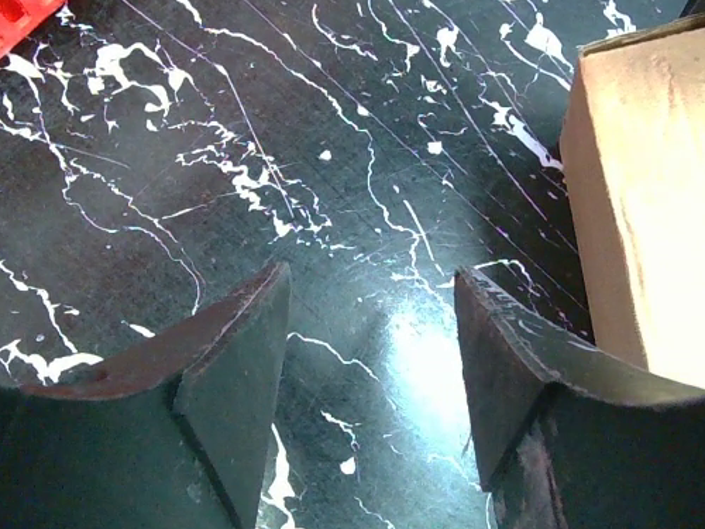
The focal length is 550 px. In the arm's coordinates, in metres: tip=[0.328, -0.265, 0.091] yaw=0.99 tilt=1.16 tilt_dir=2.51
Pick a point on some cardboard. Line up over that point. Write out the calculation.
Cardboard: at (695, 213)
Where the gripper would land: (350, 311)
Error right in the image ≈ 0.089 m
Error up in the image ≈ 0.018 m
Image right, in the arm's axes = (cos(yaw), sin(yaw)) = (cos(0.99), sin(0.99)) = (0.549, 0.836)
Image up, in the arm's axes = (-sin(yaw), cos(yaw)) = (-0.836, 0.549)
Move = error right × image right + error up × image up = 0.089 × (0.549, 0.836) + 0.018 × (-0.836, 0.549) = (0.034, 0.084) m
Target = tip + move = (0.328, -0.265) + (0.034, 0.084) = (0.362, -0.181) m
Length of the move = √(0.034² + 0.084²) = 0.091 m
Lined up to begin with (within 0.02 m)? 0.091 ≥ 0.02, so no
